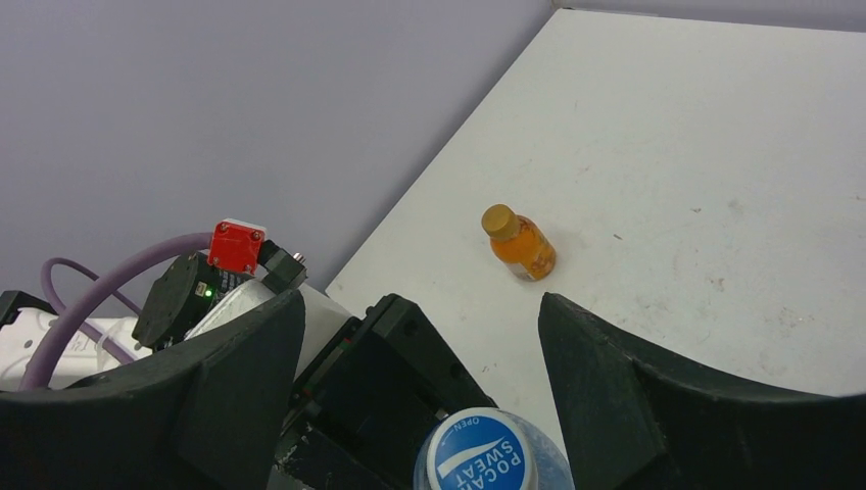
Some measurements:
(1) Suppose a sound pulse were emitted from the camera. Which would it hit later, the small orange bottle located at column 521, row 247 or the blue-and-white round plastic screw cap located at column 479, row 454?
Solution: the small orange bottle
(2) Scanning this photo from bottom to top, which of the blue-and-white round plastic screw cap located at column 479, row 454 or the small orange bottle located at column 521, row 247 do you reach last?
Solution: the small orange bottle
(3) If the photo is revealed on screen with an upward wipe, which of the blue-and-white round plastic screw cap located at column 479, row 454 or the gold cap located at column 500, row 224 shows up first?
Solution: the blue-and-white round plastic screw cap
